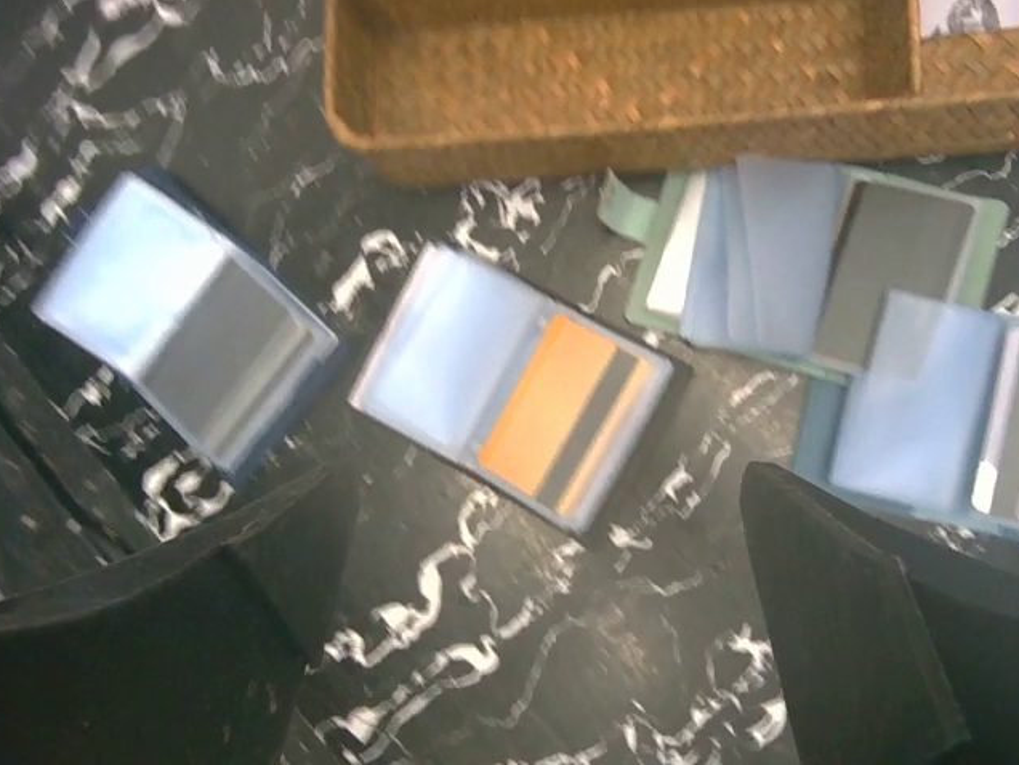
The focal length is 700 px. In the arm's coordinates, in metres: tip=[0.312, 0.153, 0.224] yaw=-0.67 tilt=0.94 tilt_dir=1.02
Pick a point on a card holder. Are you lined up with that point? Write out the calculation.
Card holder: pixel (502, 379)
Where the gripper would land if lowered straight down: (611, 447)
Error right in the picture ≈ -0.055 m
Error up in the picture ≈ 0.033 m
Picture right, in the arm's axes = (cos(yaw), sin(yaw)) = (cos(-0.67), sin(-0.67)) = (0.784, -0.621)
Picture up, in the arm's axes = (-sin(yaw), cos(yaw)) = (0.621, 0.784)
Move = error right × picture right + error up × picture up = -0.055 × (0.784, -0.621) + 0.033 × (0.621, 0.784) = (-0.023, 0.060) m
New position = tip + move = (0.312, 0.153) + (-0.023, 0.060) = (0.289, 0.213) m
Distance to move = √((-0.023)² + 0.060²) = 0.064 m
Lined up (within 0.02 m)? 0.064 ≥ 0.02, so no
